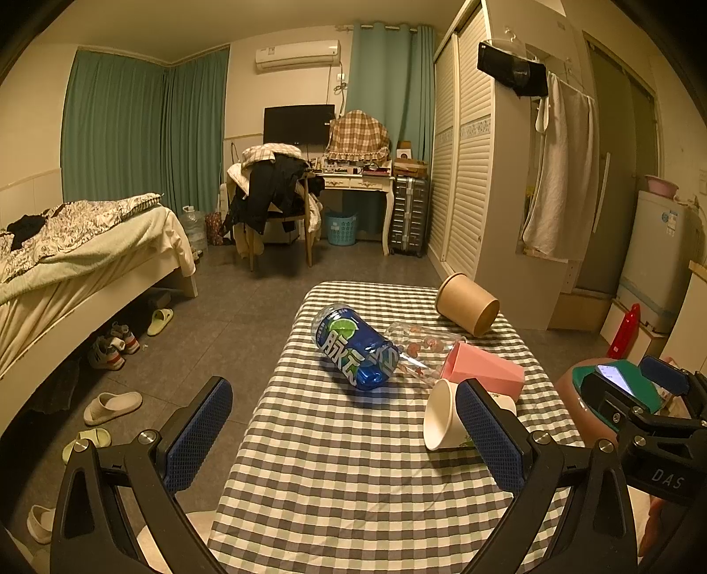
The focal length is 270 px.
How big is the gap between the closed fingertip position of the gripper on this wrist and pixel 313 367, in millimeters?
231

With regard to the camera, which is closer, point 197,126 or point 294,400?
point 294,400

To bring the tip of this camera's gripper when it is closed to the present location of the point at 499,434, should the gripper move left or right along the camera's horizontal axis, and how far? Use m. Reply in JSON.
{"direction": "right", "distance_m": 0.052}

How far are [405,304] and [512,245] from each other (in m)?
1.022

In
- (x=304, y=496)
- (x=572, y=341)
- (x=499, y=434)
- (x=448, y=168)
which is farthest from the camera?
(x=448, y=168)

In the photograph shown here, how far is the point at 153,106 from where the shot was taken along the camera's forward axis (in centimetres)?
204.2

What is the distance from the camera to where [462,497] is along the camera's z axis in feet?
0.604

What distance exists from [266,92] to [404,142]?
1.590 meters

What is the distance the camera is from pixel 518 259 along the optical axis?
3.912 feet

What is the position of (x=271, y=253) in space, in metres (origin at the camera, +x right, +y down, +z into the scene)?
(-0.652, -0.438, 2.361)

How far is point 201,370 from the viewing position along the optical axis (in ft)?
3.371

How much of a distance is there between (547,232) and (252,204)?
168.2 centimetres

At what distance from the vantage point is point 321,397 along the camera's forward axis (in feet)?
1.003

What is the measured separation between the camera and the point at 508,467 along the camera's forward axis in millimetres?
62

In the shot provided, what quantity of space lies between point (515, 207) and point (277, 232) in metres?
1.979

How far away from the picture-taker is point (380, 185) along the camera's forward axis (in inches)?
85.36

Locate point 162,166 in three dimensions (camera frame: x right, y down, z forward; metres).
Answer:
(-2.356, -1.765, 2.629)

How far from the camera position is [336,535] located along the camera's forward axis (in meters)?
0.158

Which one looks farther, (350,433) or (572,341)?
(572,341)

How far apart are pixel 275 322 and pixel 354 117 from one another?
2.126 meters

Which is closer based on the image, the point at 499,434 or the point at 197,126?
the point at 499,434

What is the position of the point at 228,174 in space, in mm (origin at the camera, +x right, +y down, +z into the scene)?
(-809, -893, 1628)

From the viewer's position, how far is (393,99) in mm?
2114

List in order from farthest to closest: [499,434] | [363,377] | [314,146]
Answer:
1. [314,146]
2. [363,377]
3. [499,434]

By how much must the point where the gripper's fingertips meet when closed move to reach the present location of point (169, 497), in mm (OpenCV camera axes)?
(-41, 11, -89)

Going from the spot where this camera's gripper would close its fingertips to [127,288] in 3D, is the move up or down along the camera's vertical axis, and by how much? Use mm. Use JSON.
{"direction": "up", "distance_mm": 103}

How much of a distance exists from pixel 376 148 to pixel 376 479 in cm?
263.6
